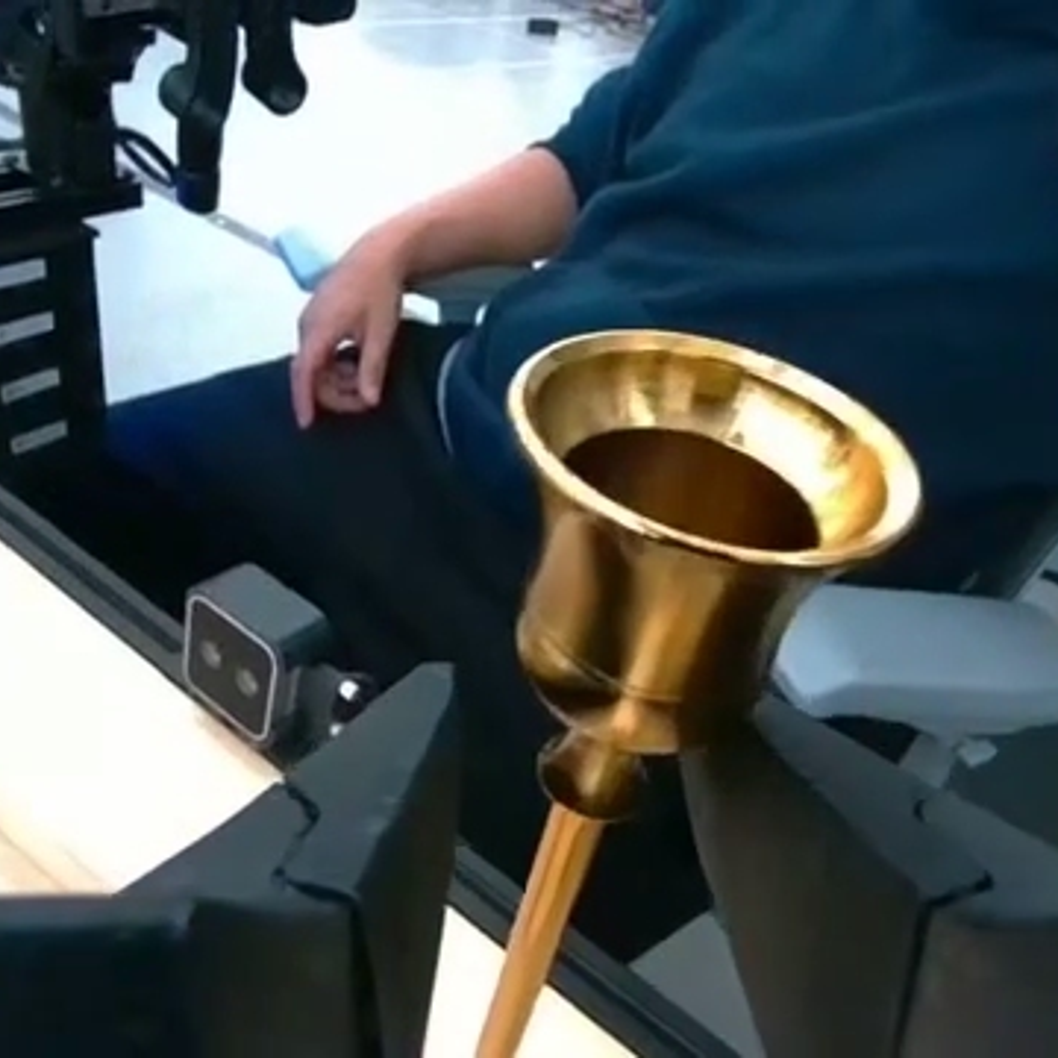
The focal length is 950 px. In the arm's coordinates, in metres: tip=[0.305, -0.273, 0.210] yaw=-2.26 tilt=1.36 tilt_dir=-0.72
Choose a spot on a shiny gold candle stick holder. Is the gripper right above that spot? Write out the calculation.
Shiny gold candle stick holder: pixel (671, 574)
Where the gripper would land: (574, 703)
Error right in the picture ≈ -0.001 m
Error up in the picture ≈ -0.023 m, after correcting for the viewing angle (in raw pixels, the point is above the landing spot)
Picture right, in the arm's axes = (cos(yaw), sin(yaw)) = (cos(-2.26), sin(-2.26)) = (-0.636, -0.772)
Picture up, in the arm's axes = (-sin(yaw), cos(yaw)) = (0.772, -0.636)
Move = error right · picture right + error up · picture up = -0.001 · (-0.636, -0.772) + (-0.023) · (0.772, -0.636) = (-0.017, 0.015) m
Goal = tip + move = (0.305, -0.273) + (-0.017, 0.015) = (0.288, -0.258) m
Distance to move = √((-0.017)² + 0.015²) = 0.023 m
Lined up (within 0.02 m)? 0.023 ≥ 0.02, so no
